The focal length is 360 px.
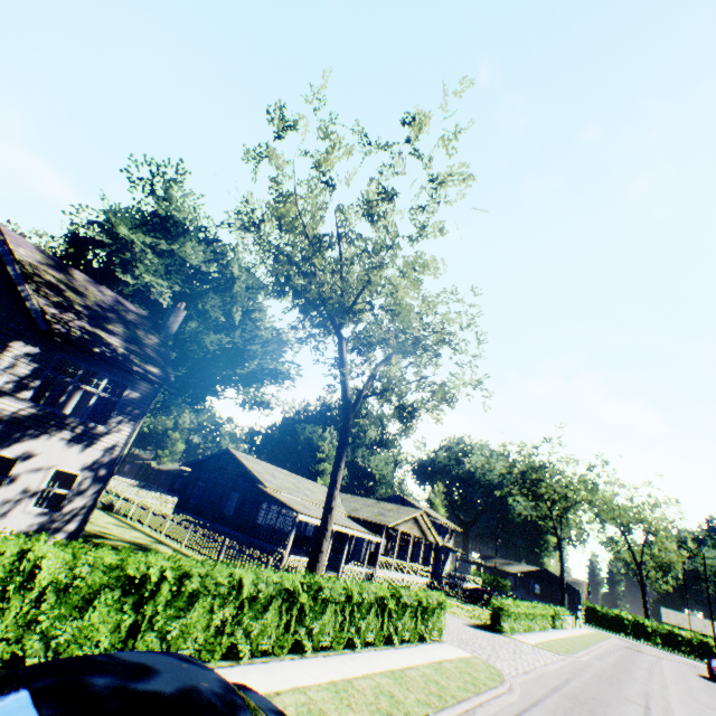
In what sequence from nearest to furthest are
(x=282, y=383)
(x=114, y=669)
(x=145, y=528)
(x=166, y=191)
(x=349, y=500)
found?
(x=114, y=669) < (x=145, y=528) < (x=349, y=500) < (x=166, y=191) < (x=282, y=383)

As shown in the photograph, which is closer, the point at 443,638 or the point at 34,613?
the point at 34,613

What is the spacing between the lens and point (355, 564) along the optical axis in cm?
3023

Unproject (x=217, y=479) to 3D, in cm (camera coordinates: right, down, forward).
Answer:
(-1175, 1016, 2997)

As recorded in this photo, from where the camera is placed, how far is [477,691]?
1048 centimetres

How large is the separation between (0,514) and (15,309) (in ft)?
23.4

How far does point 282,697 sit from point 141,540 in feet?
51.5

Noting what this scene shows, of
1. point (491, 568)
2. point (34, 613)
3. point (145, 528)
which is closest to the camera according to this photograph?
point (34, 613)

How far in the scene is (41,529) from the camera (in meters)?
13.1

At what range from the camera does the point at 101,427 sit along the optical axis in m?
14.7

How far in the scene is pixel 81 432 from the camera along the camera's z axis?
1419 cm

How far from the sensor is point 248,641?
8227 mm

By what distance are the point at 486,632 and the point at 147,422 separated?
73.6 metres

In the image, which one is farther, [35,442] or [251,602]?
[35,442]

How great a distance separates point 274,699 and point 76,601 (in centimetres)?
405

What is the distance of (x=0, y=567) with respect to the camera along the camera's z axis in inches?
203

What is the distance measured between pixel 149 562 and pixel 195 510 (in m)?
26.0

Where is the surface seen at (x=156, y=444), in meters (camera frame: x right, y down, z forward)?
(-44.17, 18.97, 78.31)

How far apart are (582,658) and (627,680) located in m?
3.61

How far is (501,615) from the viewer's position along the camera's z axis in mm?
22984

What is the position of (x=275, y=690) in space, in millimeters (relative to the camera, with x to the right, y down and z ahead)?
(-1641, 6642, 7145)

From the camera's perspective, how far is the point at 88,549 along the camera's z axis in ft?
21.7

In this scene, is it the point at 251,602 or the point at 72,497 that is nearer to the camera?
the point at 251,602
